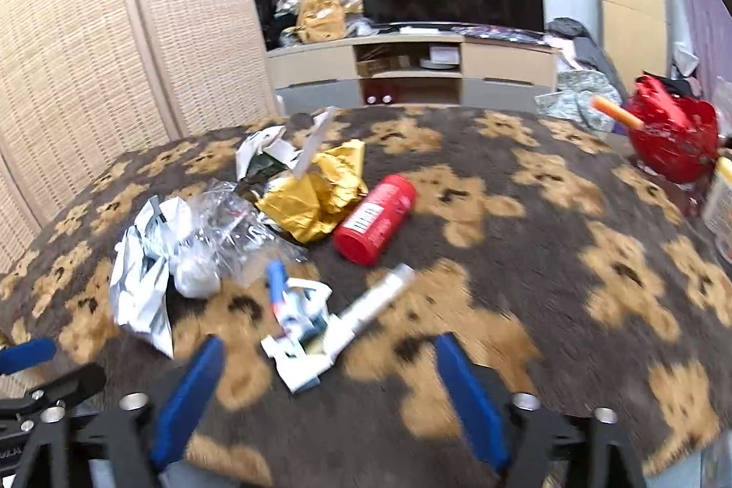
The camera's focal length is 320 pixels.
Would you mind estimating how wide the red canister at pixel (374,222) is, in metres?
Probably around 0.036 metres.

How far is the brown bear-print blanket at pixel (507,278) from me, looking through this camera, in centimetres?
The depth is 19.6 centimetres.

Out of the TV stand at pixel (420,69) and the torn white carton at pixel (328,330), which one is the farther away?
It's the TV stand.

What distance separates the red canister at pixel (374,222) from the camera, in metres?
Close to 0.228 metres.

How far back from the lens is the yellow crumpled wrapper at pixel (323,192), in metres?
Maybe 0.245 metres.

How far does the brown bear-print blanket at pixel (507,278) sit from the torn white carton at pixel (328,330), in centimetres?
Roughly 13.1 centimetres in a straight line.

